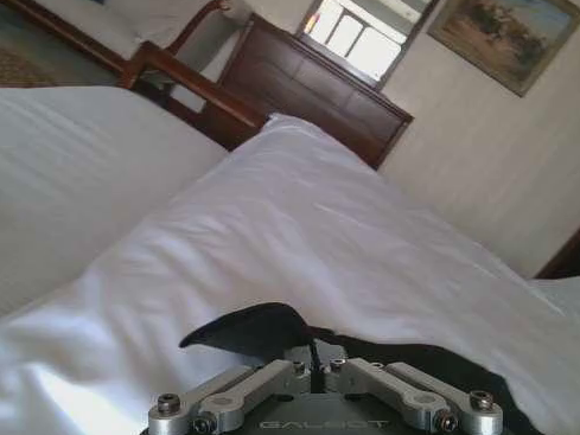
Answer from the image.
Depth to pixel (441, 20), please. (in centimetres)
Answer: 314.3 cm
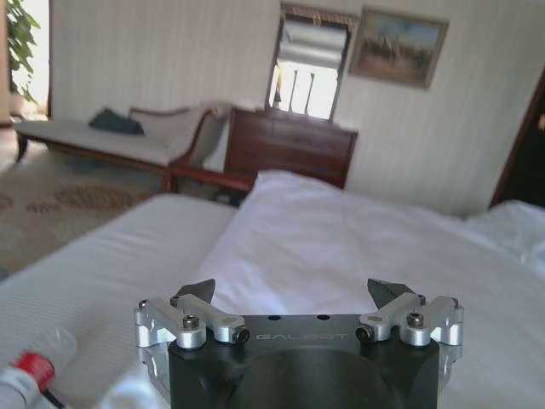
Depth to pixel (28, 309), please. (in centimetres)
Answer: 70.4 cm
